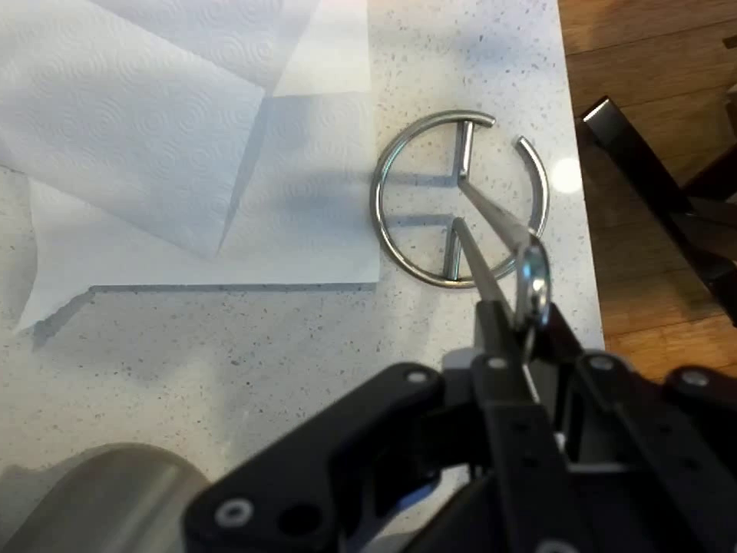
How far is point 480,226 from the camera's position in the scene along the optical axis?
0.437 meters

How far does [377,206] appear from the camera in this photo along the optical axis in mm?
429

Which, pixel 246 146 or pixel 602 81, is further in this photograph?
pixel 602 81

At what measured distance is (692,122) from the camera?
1.255m

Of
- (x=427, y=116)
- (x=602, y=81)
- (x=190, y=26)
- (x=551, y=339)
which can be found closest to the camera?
(x=551, y=339)

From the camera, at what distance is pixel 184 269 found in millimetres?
452

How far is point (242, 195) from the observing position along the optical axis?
1.425ft

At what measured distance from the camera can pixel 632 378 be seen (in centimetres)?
11.8

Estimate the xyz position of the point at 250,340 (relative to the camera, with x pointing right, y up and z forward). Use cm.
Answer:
(-9.7, -5.3, 47.5)

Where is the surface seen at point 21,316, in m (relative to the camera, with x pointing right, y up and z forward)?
(-0.280, -0.032, 0.481)

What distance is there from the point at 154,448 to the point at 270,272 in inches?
7.58

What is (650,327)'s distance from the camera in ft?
4.488

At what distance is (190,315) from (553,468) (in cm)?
42.6

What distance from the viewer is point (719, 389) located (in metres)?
0.110

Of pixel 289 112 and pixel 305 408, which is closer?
pixel 289 112

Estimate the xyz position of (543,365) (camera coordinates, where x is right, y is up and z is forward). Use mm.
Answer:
(46, -23, 143)

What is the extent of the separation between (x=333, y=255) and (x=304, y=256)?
0.075 feet

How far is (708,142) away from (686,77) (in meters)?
0.158

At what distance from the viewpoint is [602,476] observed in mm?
91

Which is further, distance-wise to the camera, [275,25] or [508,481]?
[275,25]

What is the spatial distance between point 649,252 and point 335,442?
4.631ft

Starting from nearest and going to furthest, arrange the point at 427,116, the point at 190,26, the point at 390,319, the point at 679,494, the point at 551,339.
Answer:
the point at 679,494, the point at 551,339, the point at 190,26, the point at 427,116, the point at 390,319

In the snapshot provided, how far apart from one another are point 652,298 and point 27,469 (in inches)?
51.65
